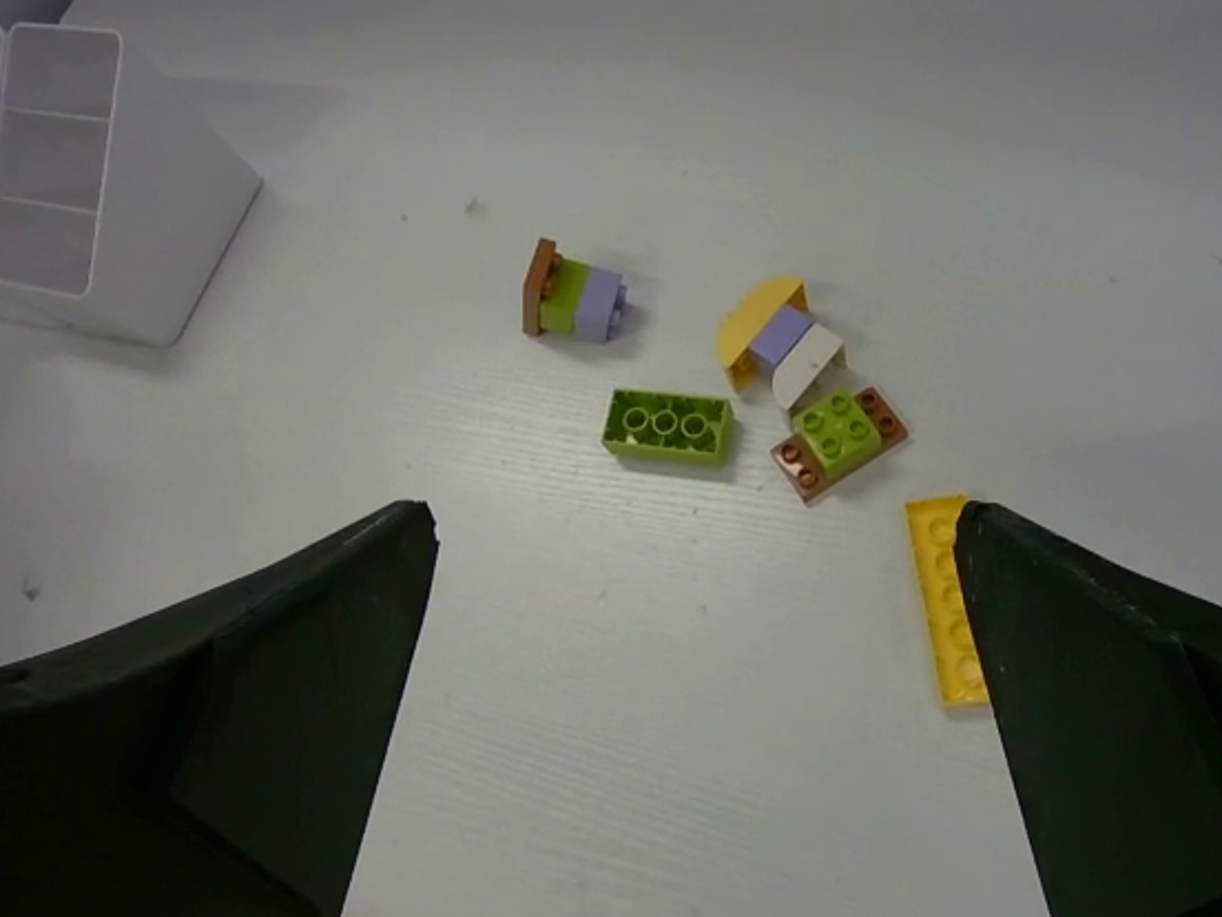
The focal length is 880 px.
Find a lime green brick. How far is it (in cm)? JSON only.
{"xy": [837, 428], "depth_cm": 42.2}
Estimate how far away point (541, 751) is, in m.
0.419
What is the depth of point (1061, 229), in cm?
47.3
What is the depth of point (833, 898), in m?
0.369
